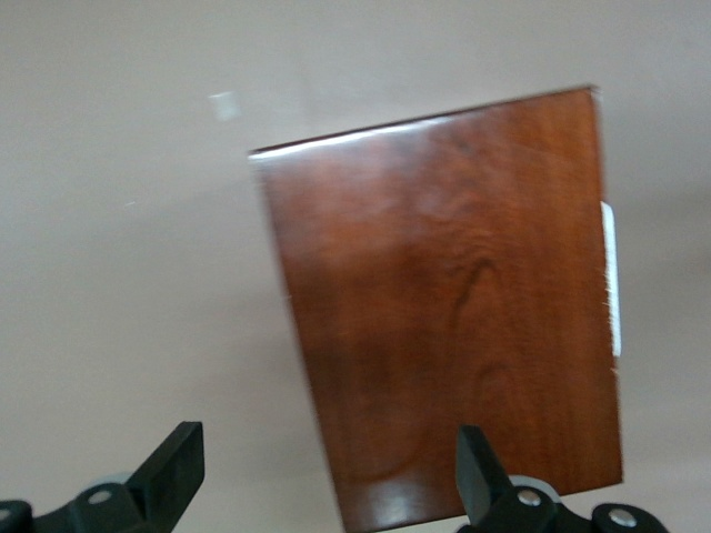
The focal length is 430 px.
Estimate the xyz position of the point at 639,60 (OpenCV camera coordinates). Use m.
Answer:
(0.331, -0.249, 0.503)

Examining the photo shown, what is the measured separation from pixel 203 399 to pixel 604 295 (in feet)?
1.613

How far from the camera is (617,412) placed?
0.366 m

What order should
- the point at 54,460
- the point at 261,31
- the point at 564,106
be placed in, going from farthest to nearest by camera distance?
1. the point at 54,460
2. the point at 261,31
3. the point at 564,106

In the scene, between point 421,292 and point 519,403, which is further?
point 519,403

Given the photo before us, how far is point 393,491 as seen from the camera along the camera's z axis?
37.6 centimetres

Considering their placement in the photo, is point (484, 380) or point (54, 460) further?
point (54, 460)

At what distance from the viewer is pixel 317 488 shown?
24.02 inches

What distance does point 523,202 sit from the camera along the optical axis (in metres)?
0.326

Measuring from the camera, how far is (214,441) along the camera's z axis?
589 mm

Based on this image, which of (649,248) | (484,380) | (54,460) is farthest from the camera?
(54,460)

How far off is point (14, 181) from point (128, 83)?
18.3 centimetres

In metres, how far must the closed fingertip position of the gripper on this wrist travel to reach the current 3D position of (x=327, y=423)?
0.207

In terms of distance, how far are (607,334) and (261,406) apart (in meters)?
0.427

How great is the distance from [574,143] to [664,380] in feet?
1.479

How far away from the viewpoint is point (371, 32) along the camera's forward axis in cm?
48.9

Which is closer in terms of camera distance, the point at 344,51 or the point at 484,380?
the point at 484,380

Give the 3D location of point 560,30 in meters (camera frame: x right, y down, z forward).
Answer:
(0.234, -0.280, 0.495)

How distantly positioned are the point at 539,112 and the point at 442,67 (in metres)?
0.226

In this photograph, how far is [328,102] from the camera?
19.83 inches

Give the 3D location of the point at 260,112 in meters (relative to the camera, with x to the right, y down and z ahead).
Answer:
(-0.115, -0.186, 0.503)

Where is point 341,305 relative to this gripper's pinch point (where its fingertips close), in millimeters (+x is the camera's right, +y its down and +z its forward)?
(-3, -35, 175)

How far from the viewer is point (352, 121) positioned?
509mm

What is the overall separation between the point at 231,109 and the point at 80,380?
1.328ft

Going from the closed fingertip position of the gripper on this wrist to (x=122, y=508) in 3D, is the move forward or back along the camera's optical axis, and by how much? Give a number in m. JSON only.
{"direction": "back", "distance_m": 0.063}

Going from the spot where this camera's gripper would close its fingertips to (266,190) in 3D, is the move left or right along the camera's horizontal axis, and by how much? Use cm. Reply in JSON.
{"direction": "left", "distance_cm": 5.8}

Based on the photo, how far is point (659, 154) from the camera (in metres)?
0.525
